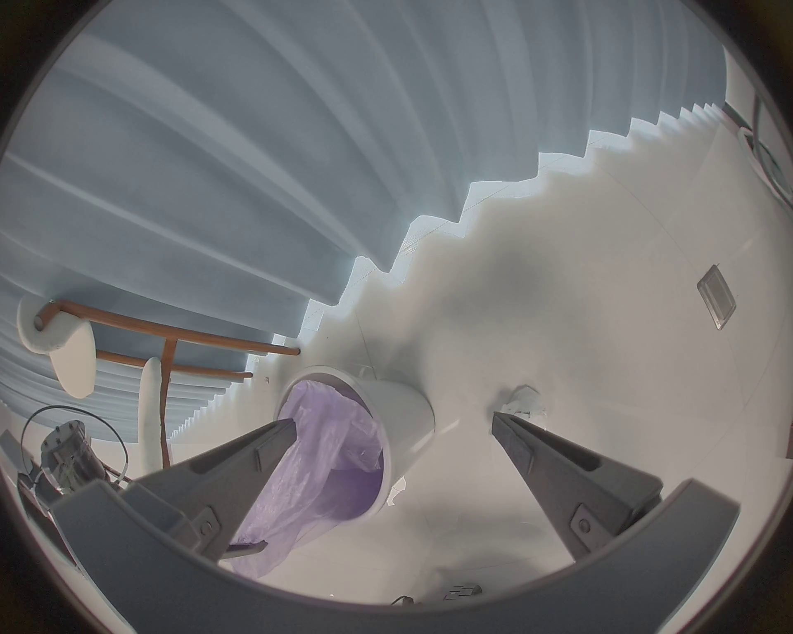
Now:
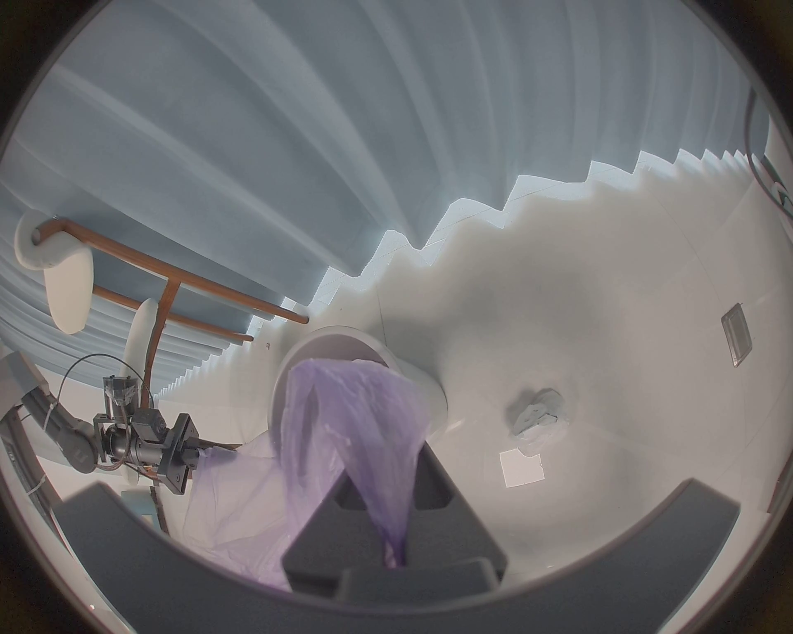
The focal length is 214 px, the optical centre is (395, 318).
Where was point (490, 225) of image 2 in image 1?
[451, 236]
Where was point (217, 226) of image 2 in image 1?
[199, 283]
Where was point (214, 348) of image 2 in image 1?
[218, 389]
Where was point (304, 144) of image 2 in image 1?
[262, 198]
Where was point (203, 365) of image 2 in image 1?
[209, 405]
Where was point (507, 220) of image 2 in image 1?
[466, 228]
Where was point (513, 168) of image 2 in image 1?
[462, 178]
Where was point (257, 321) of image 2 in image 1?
[253, 358]
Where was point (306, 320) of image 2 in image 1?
[297, 351]
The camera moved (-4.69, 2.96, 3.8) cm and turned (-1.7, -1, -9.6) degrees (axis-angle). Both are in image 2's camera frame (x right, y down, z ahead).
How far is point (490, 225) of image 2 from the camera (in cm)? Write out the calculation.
In image 1: (451, 236)
Lens distortion: too large to triangulate
Depth by eye ≈ 47.6 cm
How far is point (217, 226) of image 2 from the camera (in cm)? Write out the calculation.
In image 1: (199, 283)
Lens distortion: too large to triangulate
Depth by eye ≈ 34.9 cm
